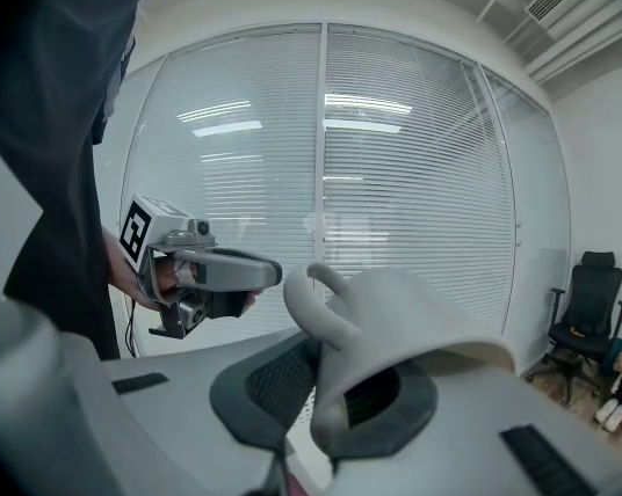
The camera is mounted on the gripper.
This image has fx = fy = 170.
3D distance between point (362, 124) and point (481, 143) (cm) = 67.4
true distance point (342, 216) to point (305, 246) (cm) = 18.6
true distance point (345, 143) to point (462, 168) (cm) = 58.1
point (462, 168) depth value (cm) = 60.4
